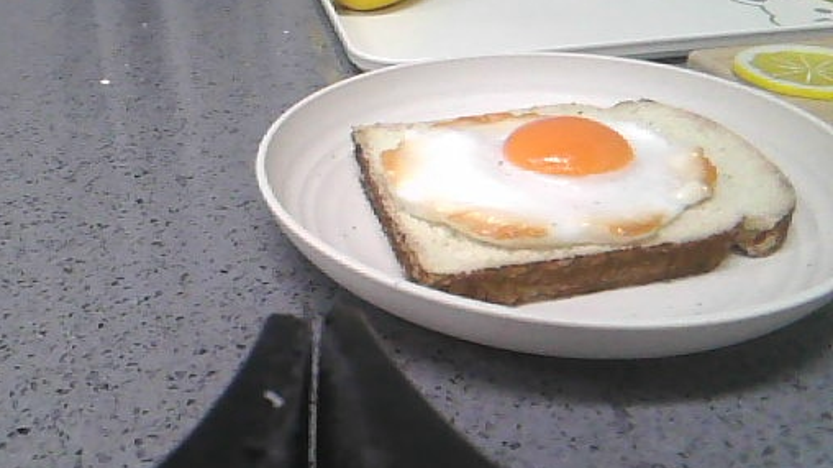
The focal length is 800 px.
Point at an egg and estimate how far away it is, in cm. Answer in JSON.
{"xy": [514, 179], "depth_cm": 25.9}
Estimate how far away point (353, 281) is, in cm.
21.9
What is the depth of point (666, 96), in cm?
32.9
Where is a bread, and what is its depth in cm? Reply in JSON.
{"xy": [746, 214], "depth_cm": 24.8}
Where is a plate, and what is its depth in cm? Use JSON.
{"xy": [699, 299], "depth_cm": 23.4}
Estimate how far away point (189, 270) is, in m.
0.266
